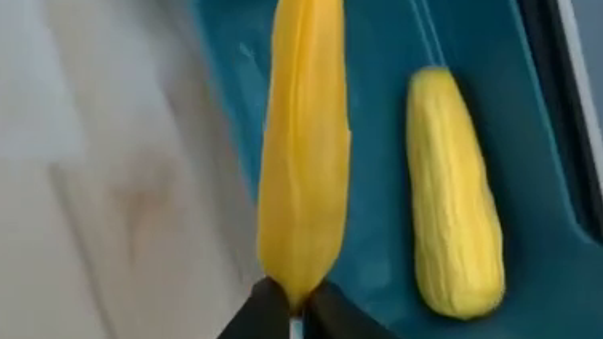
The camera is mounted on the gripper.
1. If a fog effect that thickens with distance were added to this image, which of the corn at pixel (x=453, y=215) or the yellow chili at pixel (x=304, y=128) would look more washed out?
the corn
2. Using a camera frame where z increases straight out from the lens, is the z value of the corn at pixel (x=453, y=215) smaller than that of the yellow chili at pixel (x=304, y=128)?
no
3. If the yellow chili at pixel (x=304, y=128) is towed to the left on screen, is it being pulled toward the corn at pixel (x=453, y=215)?
no
4. Which direction should the yellow chili at pixel (x=304, y=128) be nudged, left or right, to bring it sideways toward the corn at pixel (x=453, y=215) in the picture?
right
